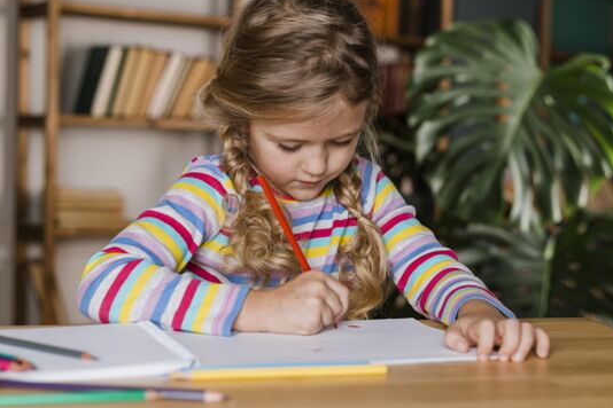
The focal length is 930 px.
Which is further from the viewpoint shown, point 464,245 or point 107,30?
point 107,30

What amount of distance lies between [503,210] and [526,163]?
132mm

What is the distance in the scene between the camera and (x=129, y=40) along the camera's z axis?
3.31 m

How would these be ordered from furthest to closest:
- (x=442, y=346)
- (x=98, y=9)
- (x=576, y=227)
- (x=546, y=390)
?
(x=98, y=9), (x=576, y=227), (x=442, y=346), (x=546, y=390)

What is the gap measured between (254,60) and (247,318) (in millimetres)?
412

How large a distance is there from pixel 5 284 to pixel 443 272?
227 cm

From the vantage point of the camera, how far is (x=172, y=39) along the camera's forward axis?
341 centimetres

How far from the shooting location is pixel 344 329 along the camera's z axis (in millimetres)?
980

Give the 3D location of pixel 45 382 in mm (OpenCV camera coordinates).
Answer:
(-195, 134, 694)

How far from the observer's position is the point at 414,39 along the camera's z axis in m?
3.69

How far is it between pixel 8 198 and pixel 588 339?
8.20 ft

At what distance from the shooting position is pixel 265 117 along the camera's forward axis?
3.97 feet

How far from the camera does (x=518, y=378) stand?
0.80 metres

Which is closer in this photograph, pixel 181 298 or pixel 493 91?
pixel 181 298

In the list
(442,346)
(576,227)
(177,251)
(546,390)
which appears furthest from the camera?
(576,227)

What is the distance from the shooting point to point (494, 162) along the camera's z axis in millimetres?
2216

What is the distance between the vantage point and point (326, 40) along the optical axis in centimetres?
124

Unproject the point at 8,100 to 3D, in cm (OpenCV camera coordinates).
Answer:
(-99, -35, 308)

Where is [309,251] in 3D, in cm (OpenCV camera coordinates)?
(0, 7, 134)

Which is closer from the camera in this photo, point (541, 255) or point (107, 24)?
point (541, 255)

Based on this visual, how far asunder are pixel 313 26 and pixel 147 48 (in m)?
1.96

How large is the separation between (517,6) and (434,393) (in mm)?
3456

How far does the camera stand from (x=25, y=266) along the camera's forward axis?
3.12 meters
